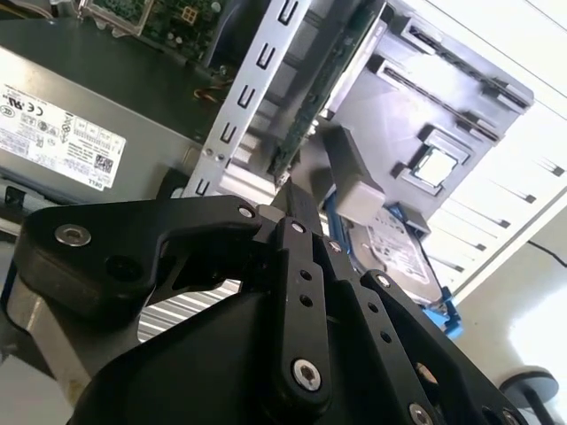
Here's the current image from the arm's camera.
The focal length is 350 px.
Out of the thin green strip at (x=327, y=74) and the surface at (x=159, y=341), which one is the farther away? the thin green strip at (x=327, y=74)
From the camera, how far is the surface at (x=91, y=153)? 21.2 centimeters
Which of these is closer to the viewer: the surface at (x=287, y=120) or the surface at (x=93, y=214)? the surface at (x=93, y=214)
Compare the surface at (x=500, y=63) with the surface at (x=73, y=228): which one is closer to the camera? the surface at (x=73, y=228)
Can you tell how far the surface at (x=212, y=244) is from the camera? 10.3 centimeters
